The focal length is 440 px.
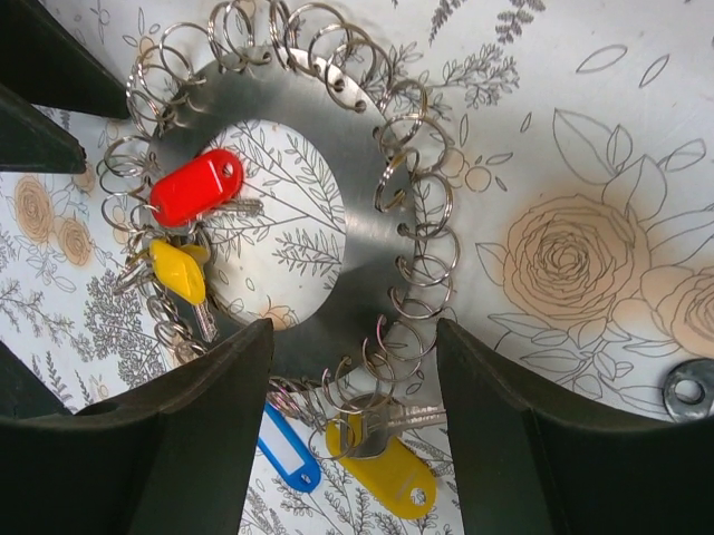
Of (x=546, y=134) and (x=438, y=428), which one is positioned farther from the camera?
(x=438, y=428)

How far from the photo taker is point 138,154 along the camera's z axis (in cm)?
21.0

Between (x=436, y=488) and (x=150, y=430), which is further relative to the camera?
(x=436, y=488)

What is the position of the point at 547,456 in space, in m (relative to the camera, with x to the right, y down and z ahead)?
(0.027, 0.026, 0.062)

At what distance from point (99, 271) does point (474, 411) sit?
0.731ft

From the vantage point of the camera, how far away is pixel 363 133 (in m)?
0.156

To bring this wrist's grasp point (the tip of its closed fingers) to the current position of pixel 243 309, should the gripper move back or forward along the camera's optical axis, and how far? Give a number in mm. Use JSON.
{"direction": "forward", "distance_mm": 49}

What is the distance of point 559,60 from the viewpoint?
125 mm

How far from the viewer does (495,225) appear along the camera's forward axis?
142mm

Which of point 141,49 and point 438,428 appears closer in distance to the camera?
point 438,428

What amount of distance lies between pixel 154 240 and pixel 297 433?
10.9cm

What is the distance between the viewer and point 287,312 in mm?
187

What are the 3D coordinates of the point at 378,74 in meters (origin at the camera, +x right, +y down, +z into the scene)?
(0.007, -0.068, 0.150)

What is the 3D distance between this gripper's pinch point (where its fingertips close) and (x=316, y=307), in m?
0.034

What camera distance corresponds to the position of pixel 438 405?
0.163 m

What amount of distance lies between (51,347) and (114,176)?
0.134 metres

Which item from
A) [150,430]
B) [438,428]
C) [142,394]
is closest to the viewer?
[150,430]

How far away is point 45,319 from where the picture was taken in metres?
0.276

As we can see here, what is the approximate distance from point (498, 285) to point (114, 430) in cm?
12.0

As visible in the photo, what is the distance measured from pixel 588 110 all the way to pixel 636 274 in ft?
0.162

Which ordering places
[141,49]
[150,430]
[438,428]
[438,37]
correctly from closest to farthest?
[150,430] → [438,37] → [438,428] → [141,49]

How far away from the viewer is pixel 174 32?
18.6cm

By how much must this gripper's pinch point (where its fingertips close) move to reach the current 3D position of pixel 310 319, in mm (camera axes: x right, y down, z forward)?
(-18, 0, 32)

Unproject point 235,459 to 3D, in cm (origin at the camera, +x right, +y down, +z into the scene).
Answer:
(-2.9, 4.5, 10.5)

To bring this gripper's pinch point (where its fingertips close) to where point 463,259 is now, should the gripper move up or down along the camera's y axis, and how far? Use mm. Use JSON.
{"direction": "up", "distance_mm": 24}

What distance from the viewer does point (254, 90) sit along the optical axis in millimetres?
172
